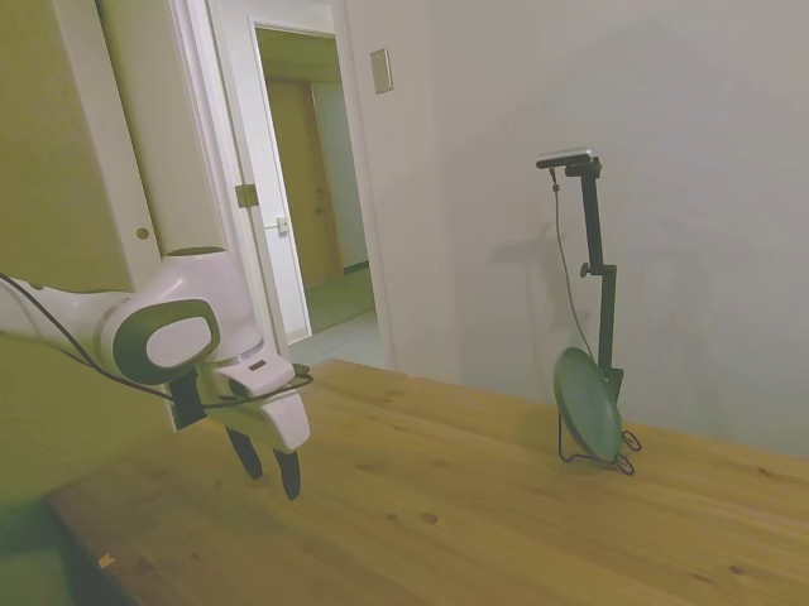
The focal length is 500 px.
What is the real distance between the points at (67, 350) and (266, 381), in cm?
22.4
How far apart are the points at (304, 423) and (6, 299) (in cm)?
33.6
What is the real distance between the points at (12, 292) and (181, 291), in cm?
16.0
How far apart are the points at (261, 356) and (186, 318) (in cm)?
11.9
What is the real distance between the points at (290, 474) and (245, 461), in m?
0.094
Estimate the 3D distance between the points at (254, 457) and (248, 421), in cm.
11.4
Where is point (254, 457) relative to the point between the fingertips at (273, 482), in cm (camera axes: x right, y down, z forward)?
-3.3, -3.0, 1.9
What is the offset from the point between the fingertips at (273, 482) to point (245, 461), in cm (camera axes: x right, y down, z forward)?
-4.2, -2.8, 0.8
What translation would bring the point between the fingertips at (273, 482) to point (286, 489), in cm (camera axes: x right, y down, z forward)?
2.9, -0.8, -4.5
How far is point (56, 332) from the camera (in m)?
0.551
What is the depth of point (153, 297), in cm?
53.5
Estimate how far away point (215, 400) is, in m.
0.689
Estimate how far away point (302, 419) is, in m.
0.615
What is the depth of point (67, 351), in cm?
56.9
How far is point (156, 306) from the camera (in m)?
0.525
